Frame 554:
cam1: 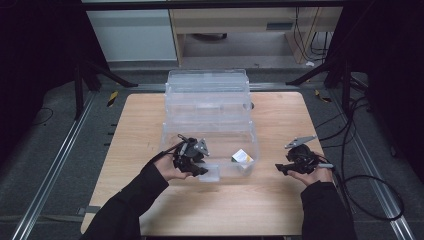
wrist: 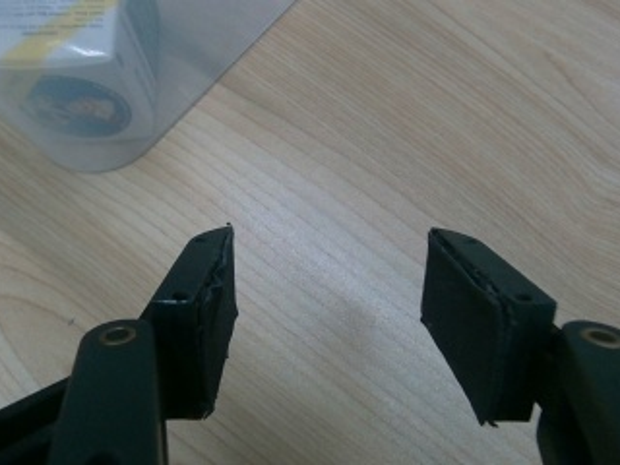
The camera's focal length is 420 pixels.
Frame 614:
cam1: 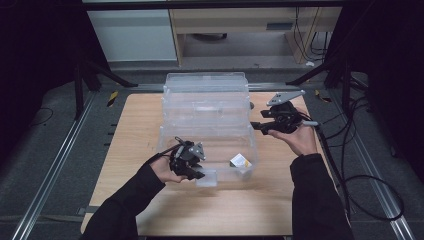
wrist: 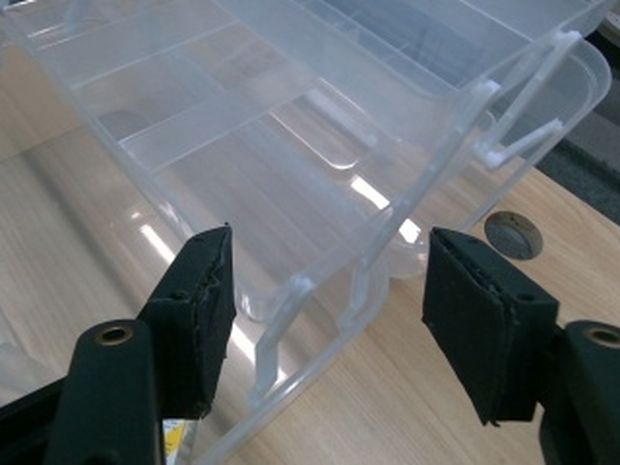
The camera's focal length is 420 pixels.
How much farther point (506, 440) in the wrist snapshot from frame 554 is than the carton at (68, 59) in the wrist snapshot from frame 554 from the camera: 0.023 m.
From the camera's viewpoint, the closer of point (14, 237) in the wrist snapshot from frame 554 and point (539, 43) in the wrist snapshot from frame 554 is point (14, 237) in the wrist snapshot from frame 554.
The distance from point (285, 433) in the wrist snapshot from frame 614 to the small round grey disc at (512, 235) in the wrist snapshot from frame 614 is 0.247 m.
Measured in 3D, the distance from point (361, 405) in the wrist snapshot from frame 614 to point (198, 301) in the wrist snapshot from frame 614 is 0.228 m.
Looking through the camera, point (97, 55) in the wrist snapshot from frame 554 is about 0.123 m away.
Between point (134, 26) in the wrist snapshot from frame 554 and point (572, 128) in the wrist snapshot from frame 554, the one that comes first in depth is point (134, 26) in the wrist snapshot from frame 554.
